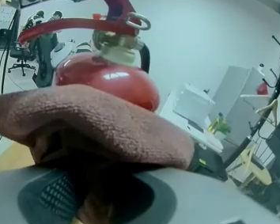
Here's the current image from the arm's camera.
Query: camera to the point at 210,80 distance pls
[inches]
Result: 76.8 in.
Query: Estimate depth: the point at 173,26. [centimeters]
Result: 178.4 cm.
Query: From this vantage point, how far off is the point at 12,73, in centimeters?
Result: 151.7 cm.
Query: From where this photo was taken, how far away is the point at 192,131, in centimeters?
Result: 105.5 cm.
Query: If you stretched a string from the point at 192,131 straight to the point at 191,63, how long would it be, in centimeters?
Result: 136.3 cm.
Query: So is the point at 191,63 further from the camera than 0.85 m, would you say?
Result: Yep.
